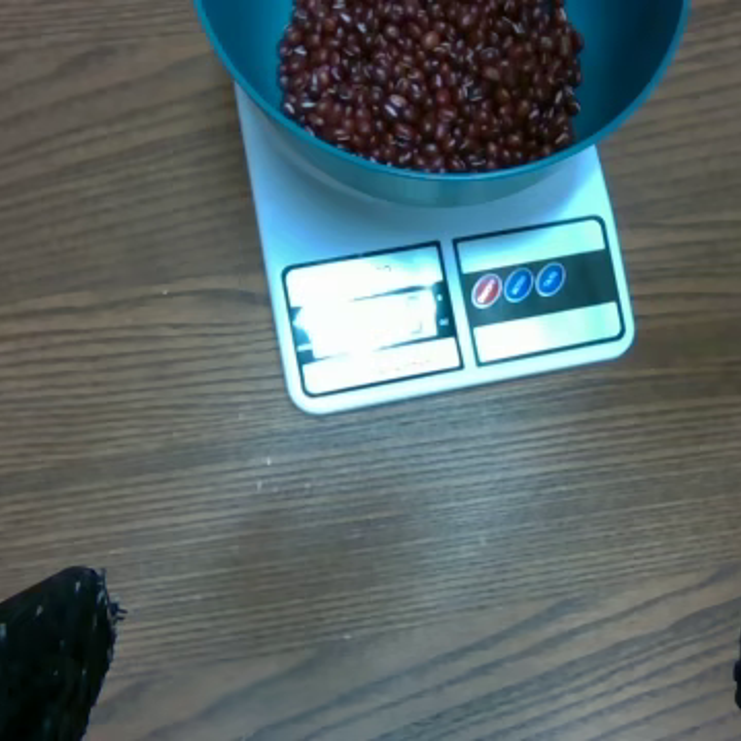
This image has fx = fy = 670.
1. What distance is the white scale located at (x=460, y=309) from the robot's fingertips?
approx 20.2 cm
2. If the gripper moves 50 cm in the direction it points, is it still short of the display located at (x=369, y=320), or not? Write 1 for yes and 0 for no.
0
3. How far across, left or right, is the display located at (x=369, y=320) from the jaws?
My estimate is 2.9 cm to the left.
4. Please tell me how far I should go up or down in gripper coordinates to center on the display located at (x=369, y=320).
The gripper's vertical error to the display located at (x=369, y=320), expressed in its own frame, is 3.3 cm down.
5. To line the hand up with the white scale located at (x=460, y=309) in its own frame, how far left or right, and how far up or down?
The gripper should go 0.9 cm to the right and 3.0 cm down.
